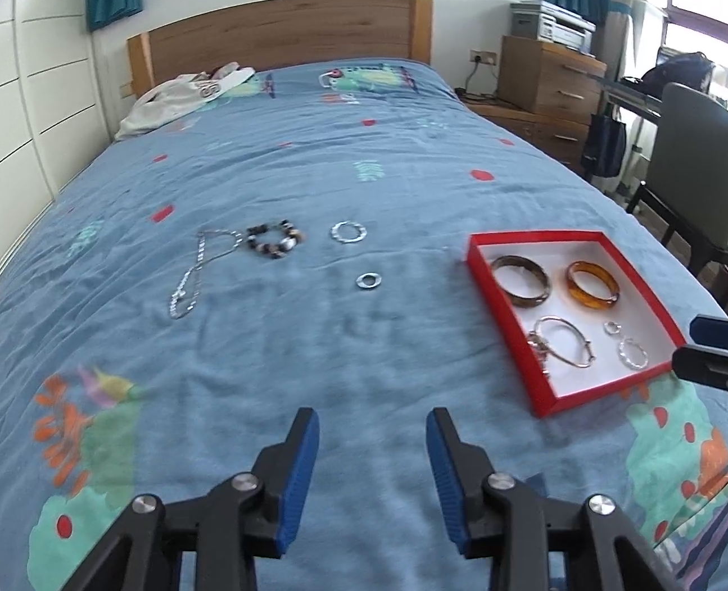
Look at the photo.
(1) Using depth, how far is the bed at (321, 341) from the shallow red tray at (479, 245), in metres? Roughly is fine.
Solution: 0.21
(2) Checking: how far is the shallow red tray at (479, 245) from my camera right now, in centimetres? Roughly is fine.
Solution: 37
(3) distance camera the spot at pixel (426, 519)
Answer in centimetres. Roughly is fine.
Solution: 19
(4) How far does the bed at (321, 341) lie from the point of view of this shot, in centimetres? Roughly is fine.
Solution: 30
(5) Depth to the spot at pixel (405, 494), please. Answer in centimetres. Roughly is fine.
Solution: 21
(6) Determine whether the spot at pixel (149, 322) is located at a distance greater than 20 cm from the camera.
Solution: yes
